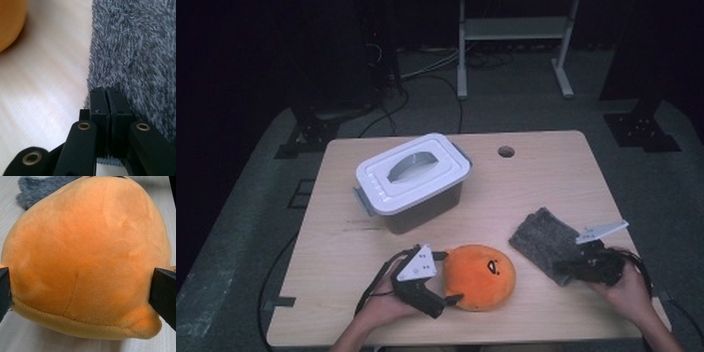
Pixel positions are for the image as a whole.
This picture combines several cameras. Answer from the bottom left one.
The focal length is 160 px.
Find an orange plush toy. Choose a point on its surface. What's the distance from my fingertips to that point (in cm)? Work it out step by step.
Where the fingertips would meet: at (79, 274), depth ≈ 11.4 cm
Orange plush toy: at (86, 249), depth ≈ 8.1 cm
Ahead = object depth - fingertip depth = 8.1 - 11.4 = -3.3 cm
Right of the fingertips ≈ 0.1 cm
Down from the fingertips ≈ -1.5 cm
Total distance = √(ahead² + right² + down²) = √((-3.3)² + 0.1² + (-1.5)²) = 3.6 cm
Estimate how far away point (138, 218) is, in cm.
9.1
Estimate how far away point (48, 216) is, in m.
0.087
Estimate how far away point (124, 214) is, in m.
0.087
